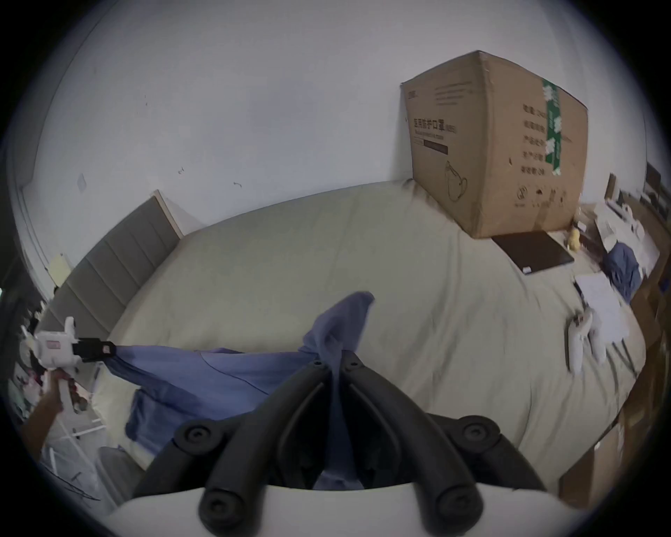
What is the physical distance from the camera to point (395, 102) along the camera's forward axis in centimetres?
69.2

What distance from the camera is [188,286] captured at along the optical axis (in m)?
0.587

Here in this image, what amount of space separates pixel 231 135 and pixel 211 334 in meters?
0.939

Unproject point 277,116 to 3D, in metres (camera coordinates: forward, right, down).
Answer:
(0.737, -0.272, -0.720)

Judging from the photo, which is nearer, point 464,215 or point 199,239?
point 464,215

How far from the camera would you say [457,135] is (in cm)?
40.3

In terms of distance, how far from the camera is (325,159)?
89.0 cm

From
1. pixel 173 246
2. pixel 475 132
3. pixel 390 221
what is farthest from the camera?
pixel 173 246

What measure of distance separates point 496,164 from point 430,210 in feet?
1.000

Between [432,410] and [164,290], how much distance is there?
940mm

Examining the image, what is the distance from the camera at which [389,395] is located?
0.066 metres

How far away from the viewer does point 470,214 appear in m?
0.462

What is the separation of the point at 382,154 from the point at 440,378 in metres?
0.970

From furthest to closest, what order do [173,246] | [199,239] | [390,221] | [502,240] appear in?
[173,246] → [199,239] → [390,221] → [502,240]

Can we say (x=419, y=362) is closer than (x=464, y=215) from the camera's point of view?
Yes

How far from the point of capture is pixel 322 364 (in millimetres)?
92

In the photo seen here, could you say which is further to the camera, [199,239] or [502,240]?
[199,239]

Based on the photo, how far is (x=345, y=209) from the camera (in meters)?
0.740

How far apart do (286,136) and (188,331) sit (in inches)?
35.75

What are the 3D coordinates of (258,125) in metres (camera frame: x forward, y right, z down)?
(0.756, -0.374, -0.697)

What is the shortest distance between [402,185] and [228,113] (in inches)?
37.08

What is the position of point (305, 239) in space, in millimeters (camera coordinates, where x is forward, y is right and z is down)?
(630, -94, -94)

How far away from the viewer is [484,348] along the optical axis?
0.255 meters
